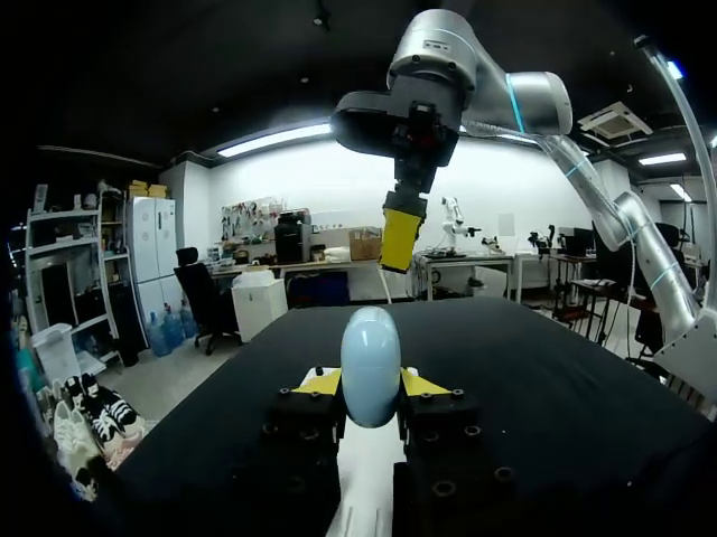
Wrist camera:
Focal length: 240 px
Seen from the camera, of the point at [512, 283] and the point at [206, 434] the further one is the point at [512, 283].
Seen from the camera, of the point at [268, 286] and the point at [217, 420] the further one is the point at [268, 286].
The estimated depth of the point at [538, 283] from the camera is 3.03 m.
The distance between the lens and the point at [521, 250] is 2.69 m.
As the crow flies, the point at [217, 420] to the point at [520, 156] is 4.13 m.
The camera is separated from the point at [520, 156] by 2.77 m.
